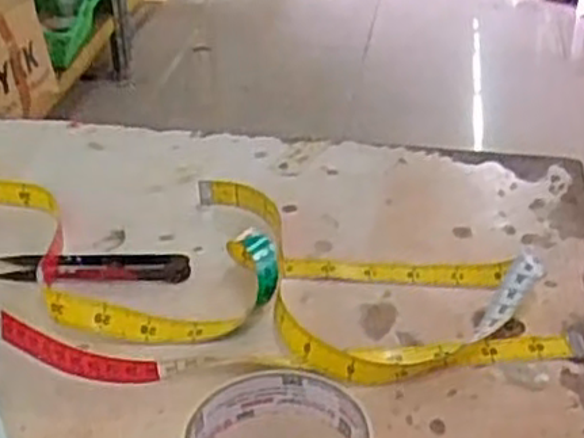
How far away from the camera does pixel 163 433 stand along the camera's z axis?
1.417 feet

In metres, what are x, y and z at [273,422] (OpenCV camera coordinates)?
(-0.009, 0.099, 0.439)

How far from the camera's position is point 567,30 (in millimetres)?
2689

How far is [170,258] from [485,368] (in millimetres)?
199

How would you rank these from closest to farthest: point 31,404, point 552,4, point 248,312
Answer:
point 31,404, point 248,312, point 552,4

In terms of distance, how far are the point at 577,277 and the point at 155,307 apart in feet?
0.81

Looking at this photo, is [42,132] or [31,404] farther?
[42,132]

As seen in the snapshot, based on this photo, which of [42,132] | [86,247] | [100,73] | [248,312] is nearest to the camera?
[248,312]

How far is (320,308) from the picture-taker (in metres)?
0.51

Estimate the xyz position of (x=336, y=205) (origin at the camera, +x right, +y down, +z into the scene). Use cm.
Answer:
(3.0, -0.9, 60.4)

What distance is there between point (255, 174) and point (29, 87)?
139.7 cm

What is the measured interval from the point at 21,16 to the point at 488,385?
66.06 inches

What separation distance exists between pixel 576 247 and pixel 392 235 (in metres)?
0.11

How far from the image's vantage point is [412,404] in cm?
44.7

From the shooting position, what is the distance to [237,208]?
0.59m

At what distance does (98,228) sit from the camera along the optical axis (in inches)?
22.83

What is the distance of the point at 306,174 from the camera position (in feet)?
2.09

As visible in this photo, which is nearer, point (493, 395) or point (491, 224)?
point (493, 395)

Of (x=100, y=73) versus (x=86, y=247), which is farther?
(x=100, y=73)

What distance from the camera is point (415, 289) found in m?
0.53

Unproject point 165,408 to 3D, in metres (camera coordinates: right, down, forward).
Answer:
(-0.062, 0.093, 0.446)

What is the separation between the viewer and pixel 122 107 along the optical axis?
2.64 m

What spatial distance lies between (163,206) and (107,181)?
0.06 metres
